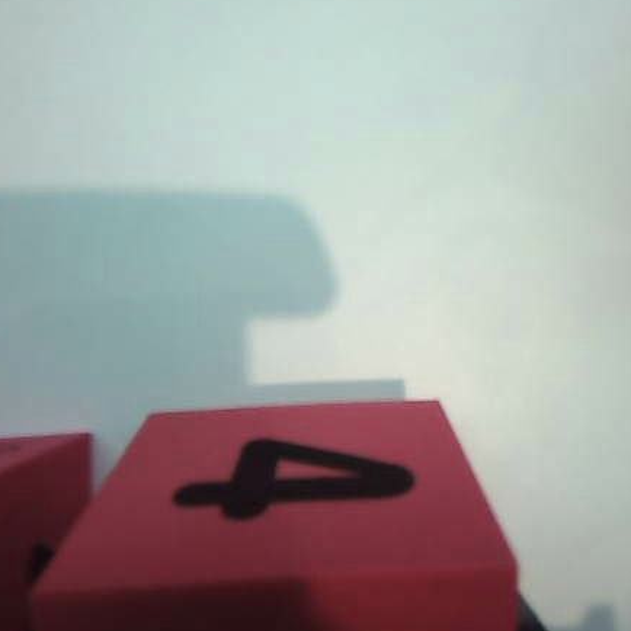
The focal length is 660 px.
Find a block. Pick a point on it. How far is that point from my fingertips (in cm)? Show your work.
Where the fingertips would meet: at (305, 570), depth ≈ 9.5 cm
Block: at (323, 528), depth ≈ 7.7 cm
Forward = object depth - fingertip depth = 7.7 - 9.5 = -1.8 cm
Right of the fingertips ≈ 0.4 cm
Down from the fingertips ≈ -1.2 cm
Distance = sqrt(forward^2 + right^2 + down^2) = sqrt((-1.8)^2 + 0.4^2 + (-1.2)^2) = 2.2 cm
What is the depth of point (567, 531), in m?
0.139
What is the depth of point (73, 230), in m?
0.136
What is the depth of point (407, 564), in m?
0.069
